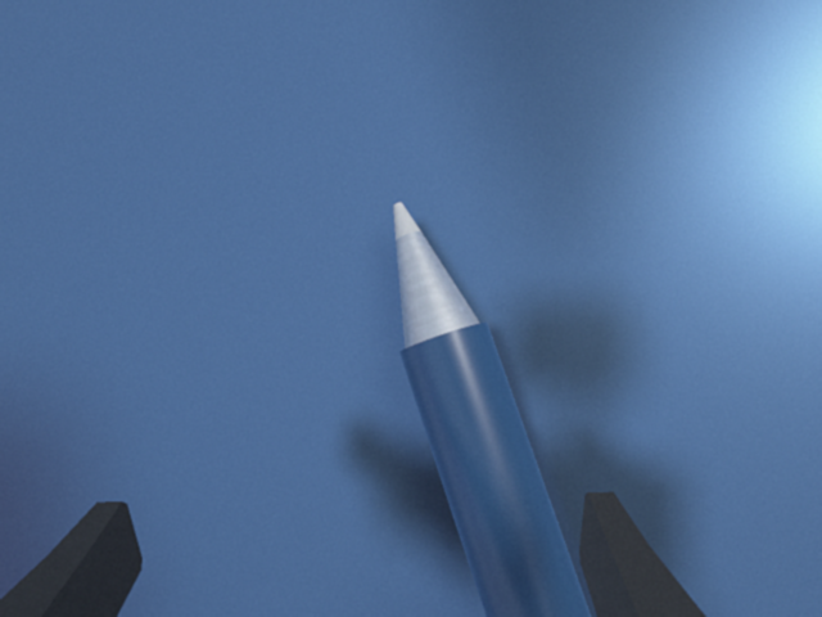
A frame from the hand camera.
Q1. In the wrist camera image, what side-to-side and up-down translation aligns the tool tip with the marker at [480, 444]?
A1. Right: 1.9 cm, up: 0.0 cm

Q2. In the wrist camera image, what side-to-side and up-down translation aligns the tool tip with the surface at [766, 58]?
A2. Right: 7.1 cm, up: 6.0 cm

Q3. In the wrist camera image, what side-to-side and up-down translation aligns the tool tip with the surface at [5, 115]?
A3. Left: 9.7 cm, up: 4.6 cm

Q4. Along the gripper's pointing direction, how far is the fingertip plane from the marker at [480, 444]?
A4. Around 1.9 cm

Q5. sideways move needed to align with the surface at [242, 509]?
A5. Left: 2.9 cm

